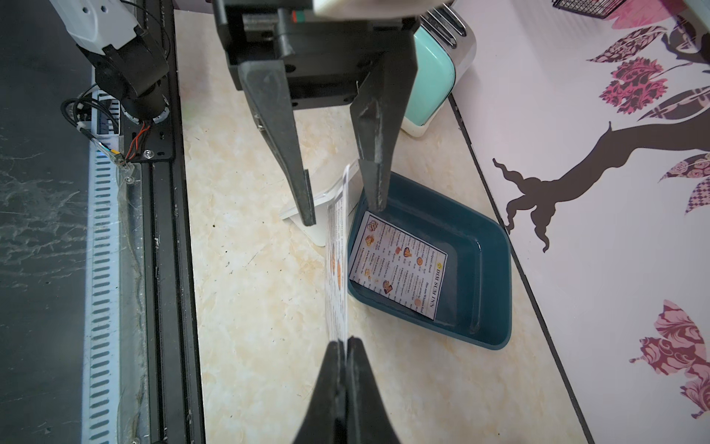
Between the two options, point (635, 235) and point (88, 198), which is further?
point (635, 235)

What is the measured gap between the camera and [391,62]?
0.13 meters

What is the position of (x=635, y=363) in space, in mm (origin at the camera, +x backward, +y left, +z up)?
(-497, -578, -279)

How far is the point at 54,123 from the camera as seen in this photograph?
0.41 metres

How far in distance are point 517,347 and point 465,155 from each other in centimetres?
45.7

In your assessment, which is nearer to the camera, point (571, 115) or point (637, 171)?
point (637, 171)

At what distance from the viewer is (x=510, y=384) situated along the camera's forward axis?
0.52m

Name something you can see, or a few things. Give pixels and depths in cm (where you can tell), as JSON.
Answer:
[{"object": "dark teal tub", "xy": [484, 276], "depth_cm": 56.3}, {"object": "menu", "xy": [337, 268]}]

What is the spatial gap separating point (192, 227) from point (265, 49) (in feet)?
1.26

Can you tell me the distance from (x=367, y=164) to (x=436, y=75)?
0.45 meters

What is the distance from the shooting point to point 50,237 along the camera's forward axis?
362mm

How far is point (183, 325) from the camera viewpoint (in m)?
0.38

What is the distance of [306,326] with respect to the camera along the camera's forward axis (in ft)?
1.42

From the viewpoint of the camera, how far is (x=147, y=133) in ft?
1.44

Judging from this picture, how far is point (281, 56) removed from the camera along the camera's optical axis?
0.12 metres

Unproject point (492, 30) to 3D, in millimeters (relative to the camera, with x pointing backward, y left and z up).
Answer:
(-653, -387, 448)

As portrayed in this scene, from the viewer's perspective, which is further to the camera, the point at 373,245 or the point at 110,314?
the point at 373,245

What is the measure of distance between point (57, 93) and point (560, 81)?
0.97 m
